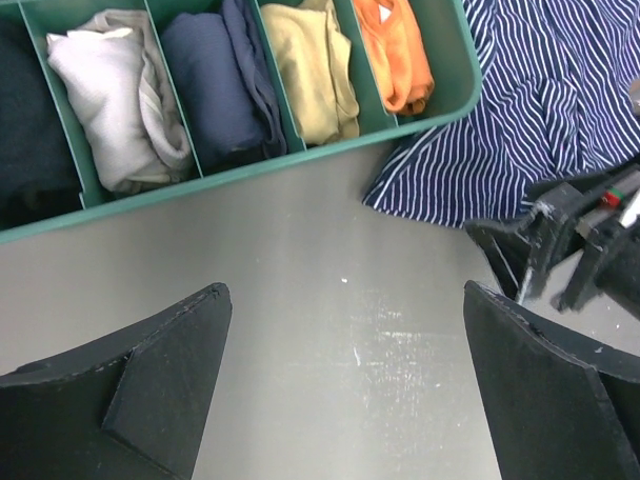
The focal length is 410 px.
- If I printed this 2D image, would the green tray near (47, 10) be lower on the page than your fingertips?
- No.
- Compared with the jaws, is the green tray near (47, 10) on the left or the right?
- My answer: left.
